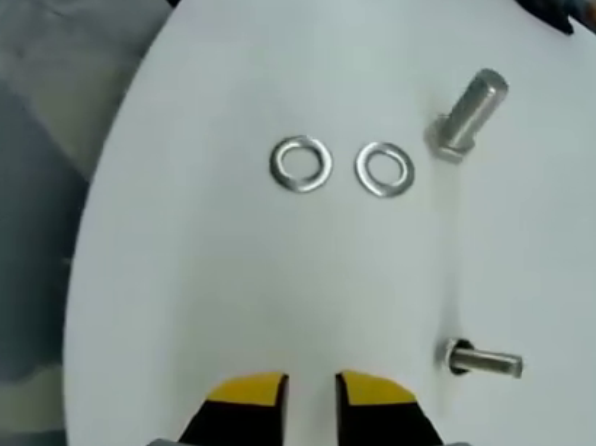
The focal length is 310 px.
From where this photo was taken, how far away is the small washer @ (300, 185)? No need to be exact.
17 centimetres.
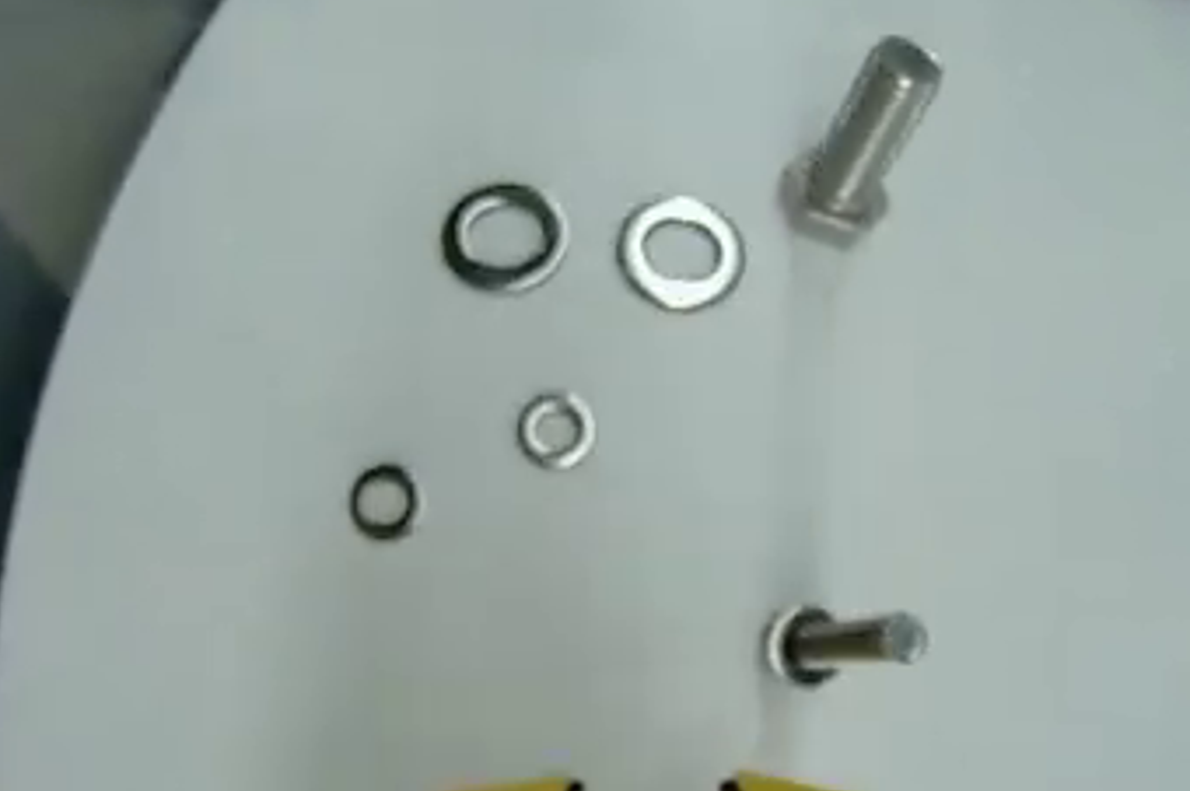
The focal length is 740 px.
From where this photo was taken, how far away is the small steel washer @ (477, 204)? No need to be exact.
20 centimetres.
